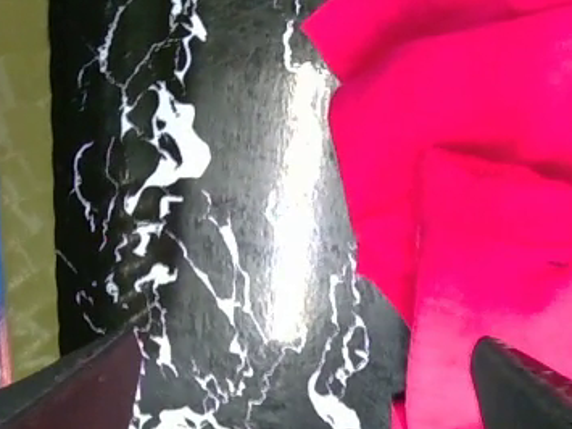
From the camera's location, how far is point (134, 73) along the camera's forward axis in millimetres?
263

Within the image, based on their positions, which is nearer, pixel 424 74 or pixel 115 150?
pixel 424 74

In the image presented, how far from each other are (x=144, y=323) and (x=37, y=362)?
52 millimetres

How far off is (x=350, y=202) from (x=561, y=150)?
0.080 metres

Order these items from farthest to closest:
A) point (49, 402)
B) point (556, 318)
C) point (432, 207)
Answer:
point (432, 207) → point (556, 318) → point (49, 402)

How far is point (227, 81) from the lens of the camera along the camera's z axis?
254mm

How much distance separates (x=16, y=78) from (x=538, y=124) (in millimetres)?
178

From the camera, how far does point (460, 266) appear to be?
0.674 ft

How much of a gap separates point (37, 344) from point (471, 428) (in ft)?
0.603

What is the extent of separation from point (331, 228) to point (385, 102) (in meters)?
0.058

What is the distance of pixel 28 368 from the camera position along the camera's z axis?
25.5 centimetres

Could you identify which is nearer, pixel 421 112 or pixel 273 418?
pixel 421 112

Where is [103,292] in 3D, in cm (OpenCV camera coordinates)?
(-8.6, 3.7, 29.8)

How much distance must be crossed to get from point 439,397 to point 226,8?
0.172 m

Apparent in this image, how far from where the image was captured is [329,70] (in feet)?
0.798

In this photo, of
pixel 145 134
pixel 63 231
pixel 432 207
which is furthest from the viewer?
pixel 63 231

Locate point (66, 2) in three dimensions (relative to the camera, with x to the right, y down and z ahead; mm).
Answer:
(-87, -84, 262)

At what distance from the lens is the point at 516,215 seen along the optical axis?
202mm

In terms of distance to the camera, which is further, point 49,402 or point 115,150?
point 115,150

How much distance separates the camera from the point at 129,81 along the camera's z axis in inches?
10.40

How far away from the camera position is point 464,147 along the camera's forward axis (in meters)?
0.223

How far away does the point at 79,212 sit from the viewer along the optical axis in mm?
288

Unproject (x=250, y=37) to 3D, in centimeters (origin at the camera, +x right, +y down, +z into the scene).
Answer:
(-1.3, -6.7, 24.7)
